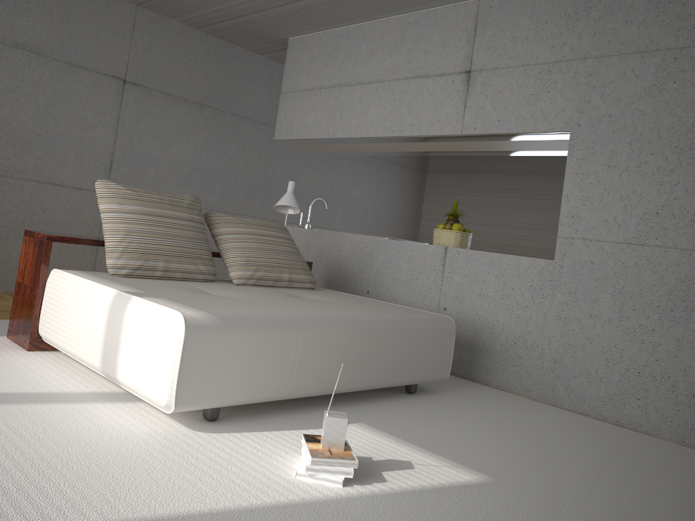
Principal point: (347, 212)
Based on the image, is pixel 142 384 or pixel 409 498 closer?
pixel 409 498

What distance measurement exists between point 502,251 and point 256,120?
167 inches

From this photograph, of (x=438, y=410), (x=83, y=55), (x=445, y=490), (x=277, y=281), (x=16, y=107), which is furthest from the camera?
(x=83, y=55)

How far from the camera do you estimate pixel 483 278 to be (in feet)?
15.5

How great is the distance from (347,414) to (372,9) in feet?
12.7

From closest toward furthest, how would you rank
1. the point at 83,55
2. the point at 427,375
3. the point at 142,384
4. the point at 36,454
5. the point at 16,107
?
1. the point at 36,454
2. the point at 142,384
3. the point at 427,375
4. the point at 16,107
5. the point at 83,55

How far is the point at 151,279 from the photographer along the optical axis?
3.81 metres

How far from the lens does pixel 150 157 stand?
6.69m

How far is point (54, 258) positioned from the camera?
6031 millimetres

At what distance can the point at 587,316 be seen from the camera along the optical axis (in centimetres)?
413

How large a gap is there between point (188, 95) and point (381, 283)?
3.32m

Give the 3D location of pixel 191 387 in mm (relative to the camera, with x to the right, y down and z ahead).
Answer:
(-687, 770, 2635)

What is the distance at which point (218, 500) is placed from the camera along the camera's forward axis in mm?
2037

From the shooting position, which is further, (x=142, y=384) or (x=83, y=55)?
(x=83, y=55)

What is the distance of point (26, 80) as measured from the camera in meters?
5.73

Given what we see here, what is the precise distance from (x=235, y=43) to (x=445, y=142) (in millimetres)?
3226

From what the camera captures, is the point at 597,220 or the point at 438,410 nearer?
the point at 438,410

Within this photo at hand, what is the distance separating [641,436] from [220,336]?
8.88 ft

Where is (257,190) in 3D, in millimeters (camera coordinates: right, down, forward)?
(-1167, -280, 7783)

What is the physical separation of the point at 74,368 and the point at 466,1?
13.6 ft

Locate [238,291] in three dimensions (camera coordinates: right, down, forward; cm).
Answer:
(-70, 51, 387)

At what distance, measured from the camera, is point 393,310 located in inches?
160

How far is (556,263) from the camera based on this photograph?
14.2 ft
